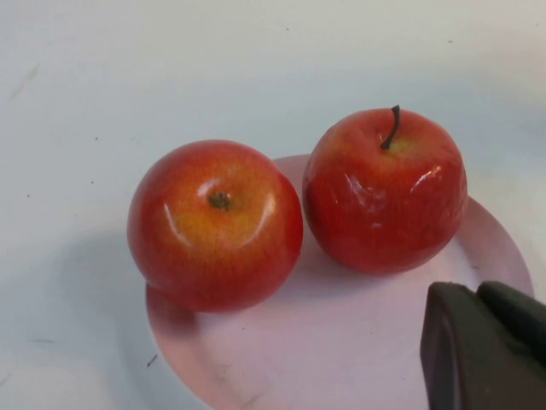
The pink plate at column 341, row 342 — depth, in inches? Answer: That's 8.2 in.
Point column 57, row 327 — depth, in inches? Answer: That's 8.5 in.
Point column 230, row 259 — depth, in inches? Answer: That's 6.7 in.
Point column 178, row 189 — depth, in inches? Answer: That's 6.7 in.
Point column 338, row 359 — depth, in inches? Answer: That's 8.1 in.
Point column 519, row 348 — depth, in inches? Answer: That's 3.3 in.
